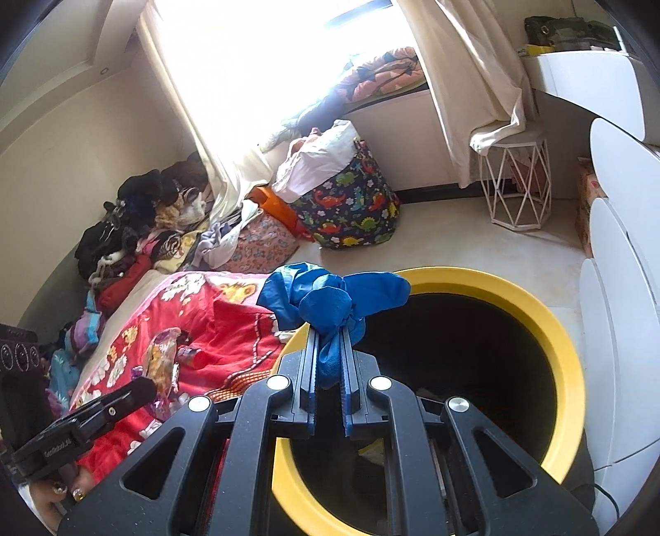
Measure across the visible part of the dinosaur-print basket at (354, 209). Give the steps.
Real size ≈ 50.6 cm
Edge pixels: (318, 242), (383, 178)
Apparent size = sqrt((383 - 318)^2 + (242 - 178)^2) = 91 px
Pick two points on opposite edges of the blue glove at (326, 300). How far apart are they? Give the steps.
Real size ≈ 6.4 cm
Edge pixels: (284, 265), (364, 333)
Apparent size = sqrt((364 - 284)^2 + (333 - 265)^2) = 105 px
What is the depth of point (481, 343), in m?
0.23
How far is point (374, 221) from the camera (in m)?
1.24
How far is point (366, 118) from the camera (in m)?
1.20
